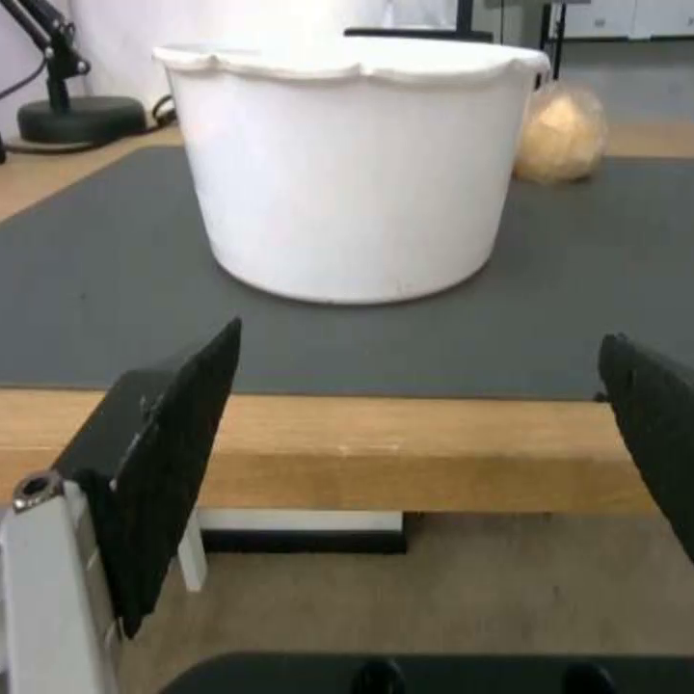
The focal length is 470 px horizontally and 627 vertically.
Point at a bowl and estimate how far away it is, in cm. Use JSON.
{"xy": [350, 164], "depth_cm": 22.3}
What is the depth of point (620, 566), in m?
1.100
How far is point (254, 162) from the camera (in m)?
0.230
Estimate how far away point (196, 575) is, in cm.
104.5
